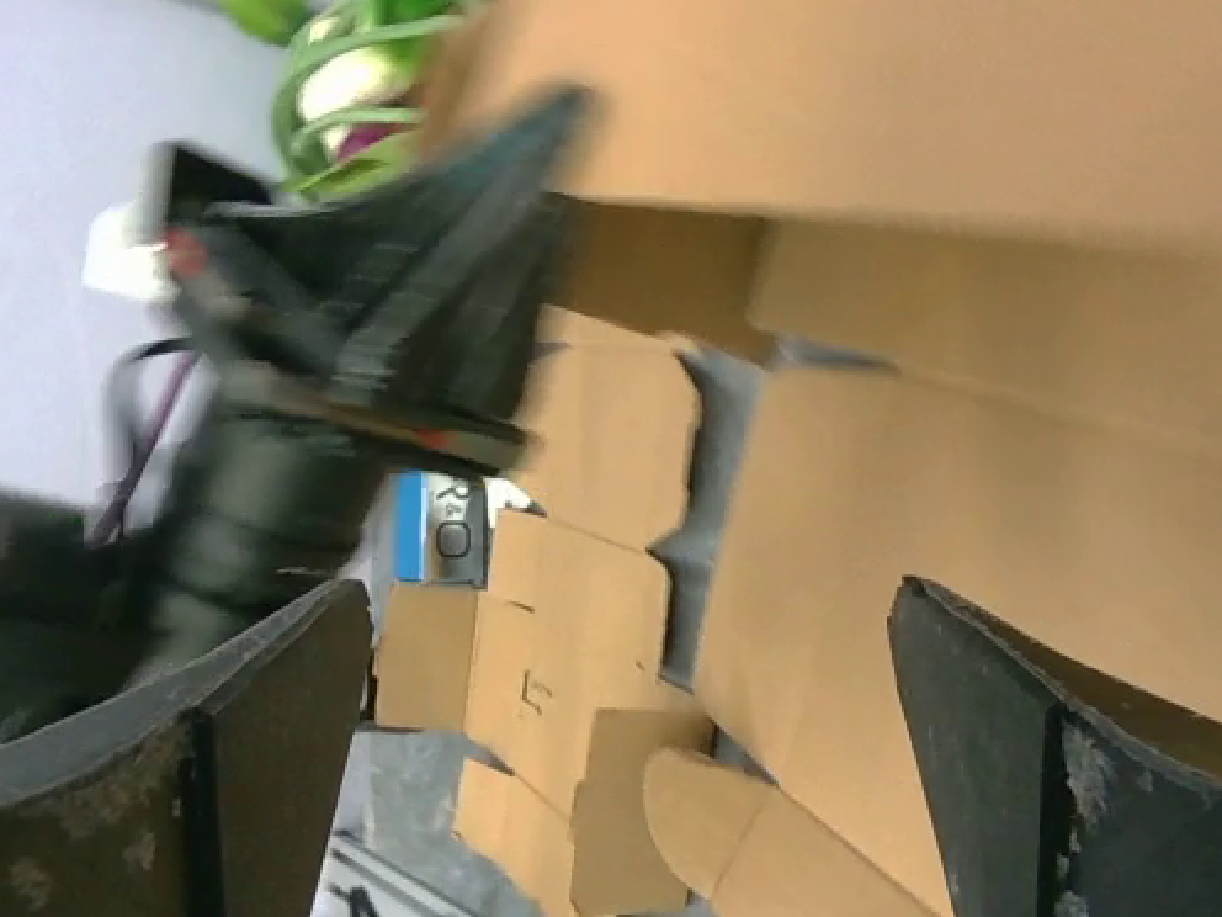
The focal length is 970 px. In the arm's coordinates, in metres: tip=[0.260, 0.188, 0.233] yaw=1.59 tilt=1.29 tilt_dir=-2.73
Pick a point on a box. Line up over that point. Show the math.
Box: at (1107, 186)
Where the gripper would land: (1216, 636)
Gap right in the image ≈ 0.064 m (as if seen from straight overhead; perspective puts the point's pixel left of the landing spot)
Gap up in the image ≈ 0.055 m
Image right, in the arm's axes = (cos(yaw), sin(yaw)) = (cos(1.59), sin(1.59)) = (-0.019, 1.000)
Image up, in the arm's axes = (-sin(yaw), cos(yaw)) = (-1.000, -0.019)
Move = gap right × image right + gap up × image up = 0.064 × (-0.019, 1.000) + 0.055 × (-1.000, -0.019) = (-0.056, 0.063) m
New position = tip + move = (0.260, 0.188) + (-0.056, 0.063) = (0.204, 0.251) m
Distance to move = √((-0.056)² + 0.063²) = 0.084 m
Lined up to begin with (within 0.02 m)? 0.084 ≥ 0.02, so no
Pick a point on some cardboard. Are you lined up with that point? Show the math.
Cardboard: at (538, 661)
Where the gripper would land: (1216, 636)
Gap right in the image ≈ -0.372 m
Gap up in the image ≈ 0.005 m (as if seen from straight overhead; perspective puts the point's pixel below the landing spot)
Image right, in the arm's axes = (cos(yaw), sin(yaw)) = (cos(1.59), sin(1.59)) = (-0.019, 1.000)
Image up, in the arm's axes = (-sin(yaw), cos(yaw)) = (-1.000, -0.019)
Move = gap right × image right + gap up × image up = -0.372 × (-0.019, 1.000) + 0.005 × (-1.000, -0.019) = (0.002, -0.372) m
New position = tip + move = (0.260, 0.188) + (0.002, -0.372) = (0.262, -0.184) m
Distance to move = √(0.002² + (-0.372)²) = 0.372 m
Lined up (within 0.02 m)? 0.372 ≥ 0.02, so no
